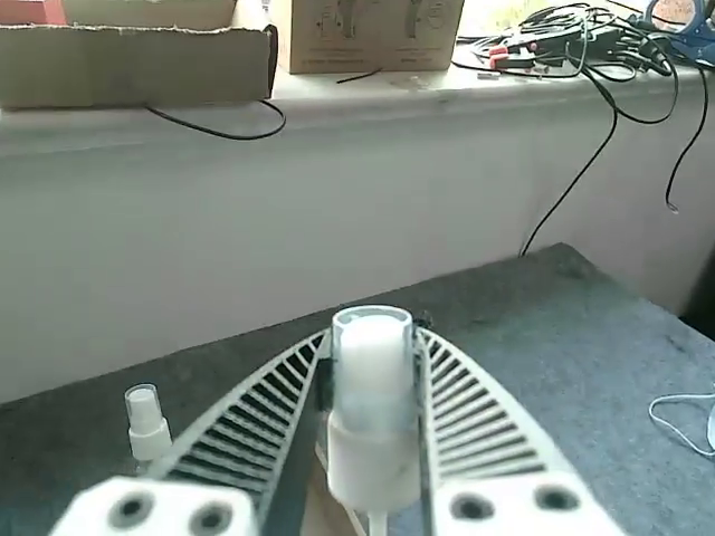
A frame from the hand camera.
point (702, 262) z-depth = 110.2 cm
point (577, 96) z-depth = 59.1 cm
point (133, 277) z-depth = 45.2 cm
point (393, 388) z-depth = 12.1 cm
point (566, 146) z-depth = 66.0 cm
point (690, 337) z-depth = 61.1 cm
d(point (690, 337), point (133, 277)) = 62.8 cm
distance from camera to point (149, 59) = 32.6 cm
